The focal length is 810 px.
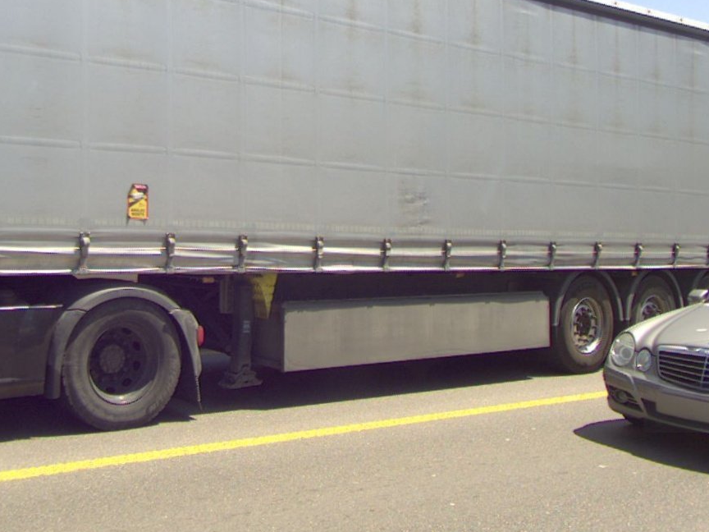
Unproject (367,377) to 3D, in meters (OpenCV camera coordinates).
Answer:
(0.10, 1.04, 8.16)

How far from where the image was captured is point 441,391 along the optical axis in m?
7.78

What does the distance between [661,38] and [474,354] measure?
4.23m

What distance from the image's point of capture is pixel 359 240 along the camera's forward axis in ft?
24.1

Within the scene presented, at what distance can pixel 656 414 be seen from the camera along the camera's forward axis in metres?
7.33

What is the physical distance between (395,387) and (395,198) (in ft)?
5.56

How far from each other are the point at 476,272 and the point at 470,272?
0.12 metres

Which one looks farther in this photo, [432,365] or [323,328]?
[432,365]

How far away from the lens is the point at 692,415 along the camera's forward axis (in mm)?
7287

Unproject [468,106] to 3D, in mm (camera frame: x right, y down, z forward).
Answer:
(1071, -1506, 8223)

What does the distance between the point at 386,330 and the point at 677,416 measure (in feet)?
7.88

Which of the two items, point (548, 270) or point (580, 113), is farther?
point (548, 270)

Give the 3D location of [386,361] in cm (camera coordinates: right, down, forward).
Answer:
(32, 100, 916)

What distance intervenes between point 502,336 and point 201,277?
10.4 ft

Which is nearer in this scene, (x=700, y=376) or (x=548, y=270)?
(x=700, y=376)

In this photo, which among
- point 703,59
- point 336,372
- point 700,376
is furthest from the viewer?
point 703,59

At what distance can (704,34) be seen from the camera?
36.1ft

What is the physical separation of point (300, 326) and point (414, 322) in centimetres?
130

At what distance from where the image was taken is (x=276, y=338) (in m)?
7.99

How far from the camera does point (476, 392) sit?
7895 millimetres

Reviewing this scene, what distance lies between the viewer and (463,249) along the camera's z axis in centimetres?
820

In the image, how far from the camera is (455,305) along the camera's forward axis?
328 inches

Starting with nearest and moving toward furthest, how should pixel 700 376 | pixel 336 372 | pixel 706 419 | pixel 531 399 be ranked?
pixel 700 376 → pixel 706 419 → pixel 531 399 → pixel 336 372
